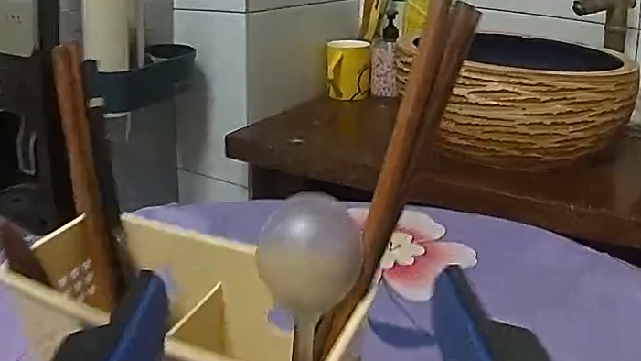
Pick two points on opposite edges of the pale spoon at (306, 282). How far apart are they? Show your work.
Actual span ≈ 3.3 cm
Endpoints: (255, 256), (341, 300)
Apparent span = √((341 - 255)² + (300 - 256)²) = 97 px
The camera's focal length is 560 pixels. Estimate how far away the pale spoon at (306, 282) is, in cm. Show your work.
Distance = focal length · actual span / apparent span = 560 · 3.3 / 97 = 19.1 cm
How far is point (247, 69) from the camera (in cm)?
90.5
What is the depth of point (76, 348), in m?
0.090
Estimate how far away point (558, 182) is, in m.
0.684
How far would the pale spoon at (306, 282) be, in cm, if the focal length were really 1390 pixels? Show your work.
Distance = focal length · actual span / apparent span = 1390 · 3.3 / 97 = 47.3 cm
